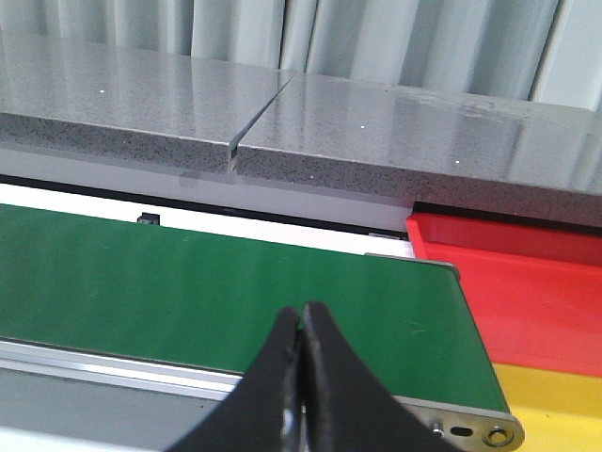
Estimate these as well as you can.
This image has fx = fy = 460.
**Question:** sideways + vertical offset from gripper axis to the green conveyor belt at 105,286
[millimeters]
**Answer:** left: 132 millimeters / down: 82 millimeters

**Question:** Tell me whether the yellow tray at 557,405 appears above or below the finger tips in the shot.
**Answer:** below

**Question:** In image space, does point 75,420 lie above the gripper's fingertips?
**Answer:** no

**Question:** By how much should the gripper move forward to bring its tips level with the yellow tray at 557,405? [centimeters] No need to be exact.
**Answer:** 18 centimeters

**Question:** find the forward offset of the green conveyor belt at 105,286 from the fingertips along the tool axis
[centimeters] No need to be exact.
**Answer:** 17 centimeters

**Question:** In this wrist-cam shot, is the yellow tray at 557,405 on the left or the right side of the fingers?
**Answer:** right

